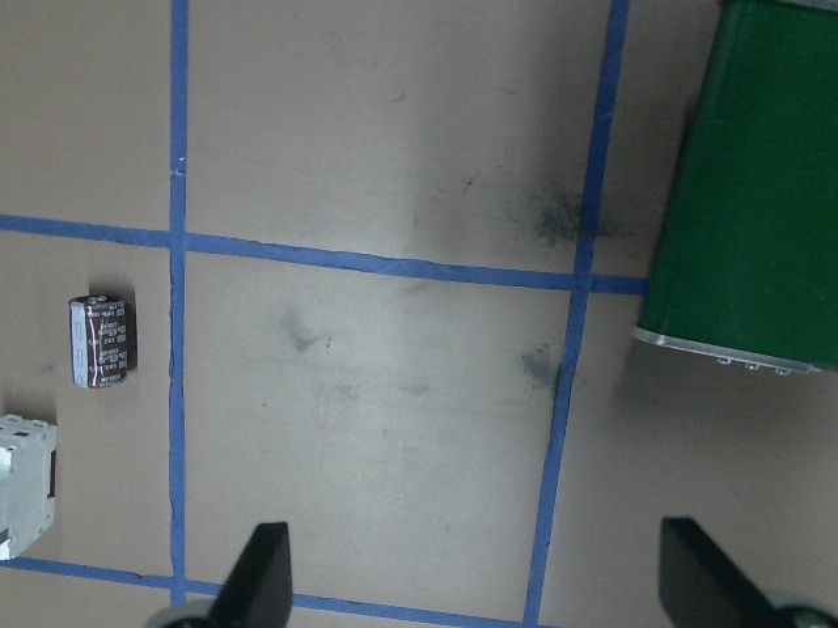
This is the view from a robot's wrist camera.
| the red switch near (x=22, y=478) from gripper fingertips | 0.336 m |
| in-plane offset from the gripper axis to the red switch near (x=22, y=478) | 0.258 m to the left, 0.064 m down |
